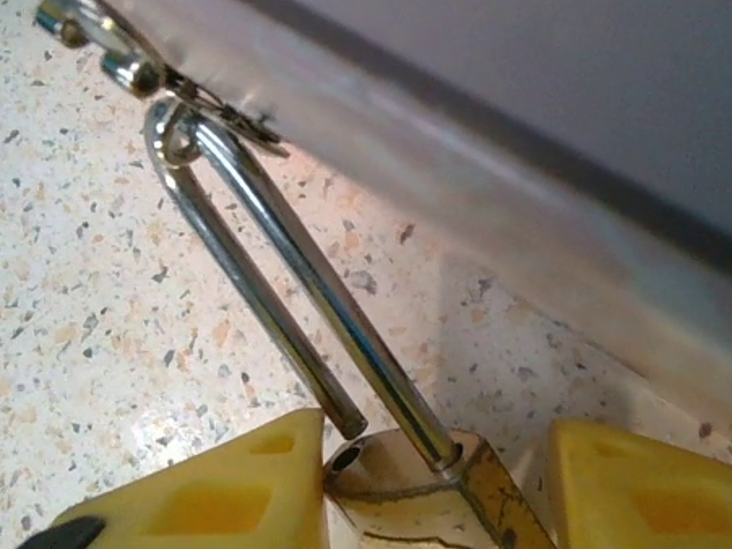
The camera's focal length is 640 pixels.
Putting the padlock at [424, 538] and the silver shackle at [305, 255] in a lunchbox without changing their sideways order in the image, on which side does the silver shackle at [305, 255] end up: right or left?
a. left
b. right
a
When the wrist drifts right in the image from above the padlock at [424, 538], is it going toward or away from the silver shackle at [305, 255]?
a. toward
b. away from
b
